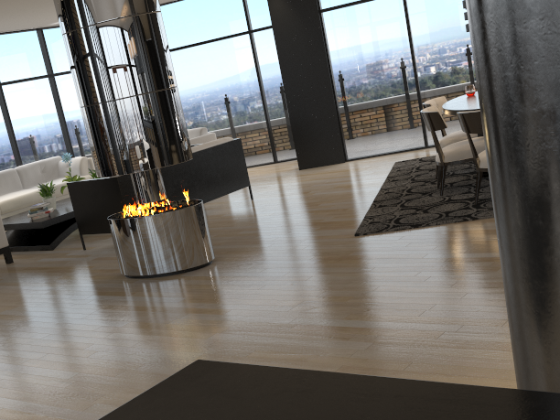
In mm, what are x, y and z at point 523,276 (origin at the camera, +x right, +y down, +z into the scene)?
(584, 162, 1981)

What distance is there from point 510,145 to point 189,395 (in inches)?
43.0

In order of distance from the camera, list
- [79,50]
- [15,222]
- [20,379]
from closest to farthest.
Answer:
[20,379] < [79,50] < [15,222]

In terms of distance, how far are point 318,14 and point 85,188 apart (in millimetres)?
4319

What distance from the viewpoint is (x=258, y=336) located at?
185 inches

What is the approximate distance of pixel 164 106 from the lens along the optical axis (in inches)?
253

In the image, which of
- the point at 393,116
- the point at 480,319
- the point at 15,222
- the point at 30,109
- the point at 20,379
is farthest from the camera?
the point at 30,109

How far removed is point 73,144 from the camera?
41.4 ft

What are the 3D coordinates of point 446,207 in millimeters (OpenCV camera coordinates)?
(1430, -17, 7091)

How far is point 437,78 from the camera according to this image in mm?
10867

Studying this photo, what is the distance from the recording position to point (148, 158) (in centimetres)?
645

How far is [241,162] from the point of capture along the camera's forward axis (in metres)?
9.57

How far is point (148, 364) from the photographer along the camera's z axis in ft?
15.0

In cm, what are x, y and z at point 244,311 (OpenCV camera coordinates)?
(-23, 66, 524)

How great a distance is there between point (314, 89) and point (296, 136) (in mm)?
694

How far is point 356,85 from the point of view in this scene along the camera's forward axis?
11135 mm

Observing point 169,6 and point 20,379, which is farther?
point 169,6

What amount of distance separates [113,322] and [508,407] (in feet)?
16.0

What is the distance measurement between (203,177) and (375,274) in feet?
12.8

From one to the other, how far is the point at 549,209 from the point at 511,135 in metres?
0.19

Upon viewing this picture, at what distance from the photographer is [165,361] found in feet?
14.9

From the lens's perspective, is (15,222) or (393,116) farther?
(393,116)

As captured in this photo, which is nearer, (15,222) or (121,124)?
(121,124)
